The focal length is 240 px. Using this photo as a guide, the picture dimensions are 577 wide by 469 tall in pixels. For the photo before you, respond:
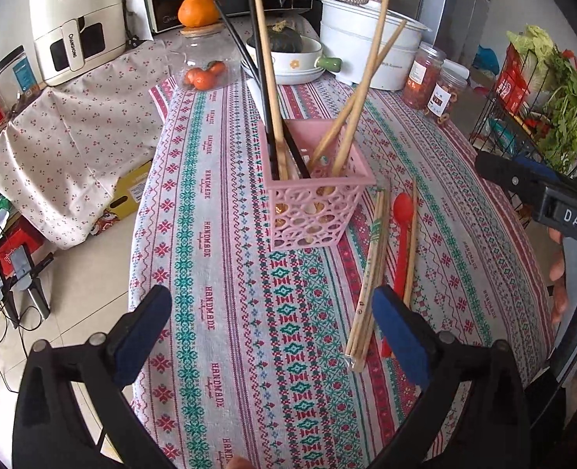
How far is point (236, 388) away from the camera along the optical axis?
0.166 meters

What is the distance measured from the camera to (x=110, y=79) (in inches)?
13.18

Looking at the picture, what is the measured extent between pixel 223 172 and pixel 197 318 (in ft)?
0.561

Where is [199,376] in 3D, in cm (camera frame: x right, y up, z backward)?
(-7.2, -12.2, -16.7)

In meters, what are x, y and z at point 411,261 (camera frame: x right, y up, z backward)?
(0.131, -0.030, -0.231)

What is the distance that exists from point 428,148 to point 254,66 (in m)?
0.332

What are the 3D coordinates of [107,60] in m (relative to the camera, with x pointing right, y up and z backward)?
(-0.395, 0.381, -0.304)

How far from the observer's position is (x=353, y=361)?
0.592 ft

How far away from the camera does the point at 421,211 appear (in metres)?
0.272

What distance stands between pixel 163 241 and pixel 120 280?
0.419 m

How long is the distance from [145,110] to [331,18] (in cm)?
48.4

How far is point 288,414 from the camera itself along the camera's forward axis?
0.515 feet

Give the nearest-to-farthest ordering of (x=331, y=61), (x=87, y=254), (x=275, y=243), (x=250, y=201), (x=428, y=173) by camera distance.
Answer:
(x=275, y=243)
(x=250, y=201)
(x=428, y=173)
(x=331, y=61)
(x=87, y=254)

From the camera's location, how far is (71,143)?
0.354m

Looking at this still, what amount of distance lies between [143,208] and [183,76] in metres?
0.298

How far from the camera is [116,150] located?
470 millimetres

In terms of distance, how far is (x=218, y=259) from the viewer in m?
0.223

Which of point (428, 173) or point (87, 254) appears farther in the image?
point (87, 254)

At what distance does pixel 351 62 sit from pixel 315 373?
0.499 meters

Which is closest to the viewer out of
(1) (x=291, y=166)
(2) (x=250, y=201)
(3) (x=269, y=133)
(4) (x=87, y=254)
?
(3) (x=269, y=133)

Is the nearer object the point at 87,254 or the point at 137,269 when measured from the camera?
the point at 137,269

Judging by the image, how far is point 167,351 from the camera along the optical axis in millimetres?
173

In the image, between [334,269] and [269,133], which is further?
[334,269]
